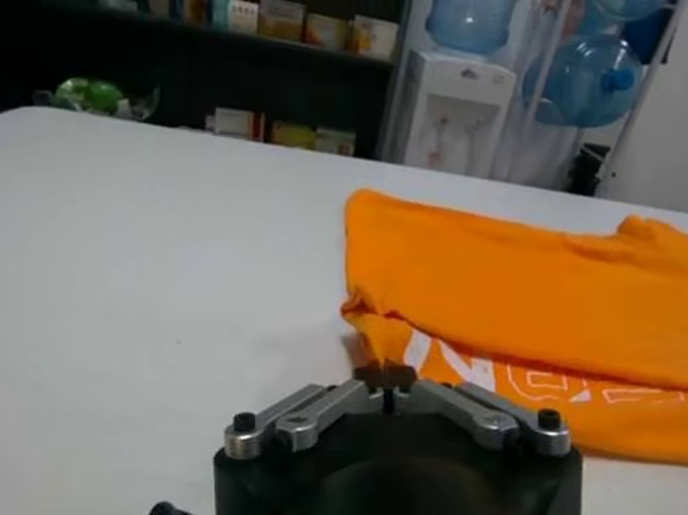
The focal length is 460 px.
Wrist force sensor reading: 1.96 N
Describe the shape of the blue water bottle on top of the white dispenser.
The bottle is rounded and roughly cylindrical.
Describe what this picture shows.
A robot gripper is at a folded orange garment with white lettering on a white table, with shelves of boxes, a white water dispenser and blue water bottles in the background.
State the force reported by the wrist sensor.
The wrist sensor reports a force of 1.96 N.
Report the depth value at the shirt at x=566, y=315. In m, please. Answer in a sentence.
The shirt at x=566, y=315 lies at roughly 0.352 m from the camera.
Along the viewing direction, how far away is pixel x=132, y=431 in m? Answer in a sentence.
The distance from the camera to pixel x=132, y=431 comes out to 0.213 m.
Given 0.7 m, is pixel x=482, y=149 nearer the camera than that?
no
